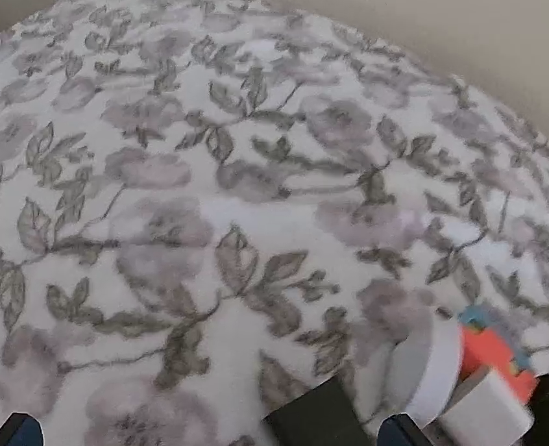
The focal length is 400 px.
From the viewpoint, pixel column 269, row 61 is farther than pixel column 304, row 161 by approximately 9cm.
Looking through the camera, pixel column 86, row 243 is about 24cm away.
Relative to the camera, pixel column 126, row 15 is deeper than pixel column 366, row 226 by 20cm.
